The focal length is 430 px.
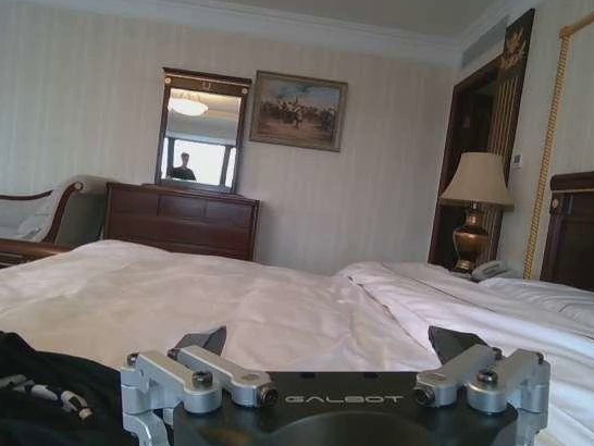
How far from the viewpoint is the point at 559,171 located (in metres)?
2.129

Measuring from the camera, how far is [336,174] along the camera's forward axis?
148.81 inches

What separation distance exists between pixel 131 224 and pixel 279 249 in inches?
48.89

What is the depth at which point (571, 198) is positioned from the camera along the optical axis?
1.936 metres

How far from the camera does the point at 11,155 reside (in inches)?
144.20

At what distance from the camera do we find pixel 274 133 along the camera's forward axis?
373.1 centimetres

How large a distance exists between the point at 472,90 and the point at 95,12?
3198 mm

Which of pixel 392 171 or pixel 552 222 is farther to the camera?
pixel 392 171

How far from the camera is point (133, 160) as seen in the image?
12.140 ft

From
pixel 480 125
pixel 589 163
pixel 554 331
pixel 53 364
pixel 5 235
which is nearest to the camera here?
pixel 53 364

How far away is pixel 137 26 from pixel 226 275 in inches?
123.03

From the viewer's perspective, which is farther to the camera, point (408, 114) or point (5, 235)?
point (408, 114)

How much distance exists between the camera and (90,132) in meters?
3.676

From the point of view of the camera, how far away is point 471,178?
243.6 centimetres

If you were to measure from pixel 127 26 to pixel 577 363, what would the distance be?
4.003m

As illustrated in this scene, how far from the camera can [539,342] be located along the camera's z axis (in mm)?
699

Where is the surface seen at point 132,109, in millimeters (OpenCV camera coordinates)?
(-1399, -965, 3680)

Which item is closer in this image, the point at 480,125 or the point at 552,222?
the point at 552,222

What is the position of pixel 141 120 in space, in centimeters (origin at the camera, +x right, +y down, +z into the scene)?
(-131.9, -87.5, 368.7)

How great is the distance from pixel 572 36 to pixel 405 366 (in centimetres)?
224.1

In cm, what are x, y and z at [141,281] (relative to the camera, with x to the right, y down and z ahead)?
(-41.4, 15.6, 114.4)

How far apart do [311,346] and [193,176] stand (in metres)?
3.088

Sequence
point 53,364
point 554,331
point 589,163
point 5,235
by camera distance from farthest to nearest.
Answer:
1. point 5,235
2. point 589,163
3. point 554,331
4. point 53,364
